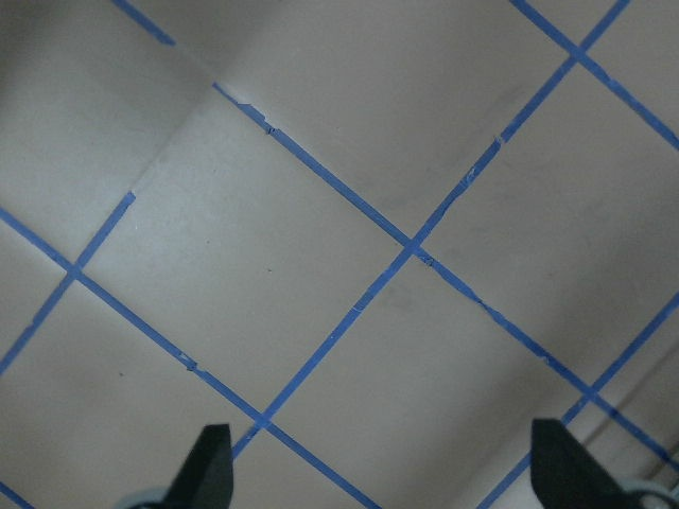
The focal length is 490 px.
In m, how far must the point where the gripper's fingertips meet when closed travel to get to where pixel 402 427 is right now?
0.371

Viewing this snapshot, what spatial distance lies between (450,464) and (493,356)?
12.4 cm

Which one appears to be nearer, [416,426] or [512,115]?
[512,115]

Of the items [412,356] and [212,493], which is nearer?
[212,493]

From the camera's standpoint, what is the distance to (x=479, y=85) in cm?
46.3

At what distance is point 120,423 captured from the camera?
1.690 ft

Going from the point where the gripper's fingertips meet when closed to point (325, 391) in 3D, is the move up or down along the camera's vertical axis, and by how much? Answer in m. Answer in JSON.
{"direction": "down", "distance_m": 0.085}

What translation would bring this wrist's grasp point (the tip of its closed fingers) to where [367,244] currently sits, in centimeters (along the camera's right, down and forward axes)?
(1.1, -6.7, 32.5)

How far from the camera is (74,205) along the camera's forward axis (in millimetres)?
489

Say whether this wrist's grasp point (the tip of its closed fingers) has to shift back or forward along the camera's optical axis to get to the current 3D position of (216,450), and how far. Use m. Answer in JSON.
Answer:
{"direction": "back", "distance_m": 0.030}

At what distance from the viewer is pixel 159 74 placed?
471 mm

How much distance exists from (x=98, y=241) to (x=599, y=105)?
0.507 metres

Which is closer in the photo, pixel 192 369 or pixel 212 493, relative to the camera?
pixel 212 493

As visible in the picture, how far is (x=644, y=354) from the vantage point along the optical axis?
0.489 metres

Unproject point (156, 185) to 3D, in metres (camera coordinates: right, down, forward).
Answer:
(-0.187, -0.065, 0.484)

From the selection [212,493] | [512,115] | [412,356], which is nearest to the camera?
[212,493]

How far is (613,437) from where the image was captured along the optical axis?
500 millimetres

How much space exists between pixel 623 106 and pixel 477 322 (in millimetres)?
247

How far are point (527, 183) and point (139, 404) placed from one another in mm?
453

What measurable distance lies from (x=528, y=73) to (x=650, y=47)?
11.5 cm

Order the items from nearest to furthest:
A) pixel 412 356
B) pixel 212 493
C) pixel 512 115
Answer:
pixel 212 493, pixel 512 115, pixel 412 356

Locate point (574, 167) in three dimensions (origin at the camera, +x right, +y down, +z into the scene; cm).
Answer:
(21.9, -8.1, 46.9)

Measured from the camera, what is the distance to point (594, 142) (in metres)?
0.466

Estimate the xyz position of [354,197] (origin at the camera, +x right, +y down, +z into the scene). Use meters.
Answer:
(0.009, -0.052, 0.479)

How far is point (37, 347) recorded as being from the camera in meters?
0.508

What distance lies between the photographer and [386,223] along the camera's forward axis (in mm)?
482

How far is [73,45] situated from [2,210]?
18.0 cm
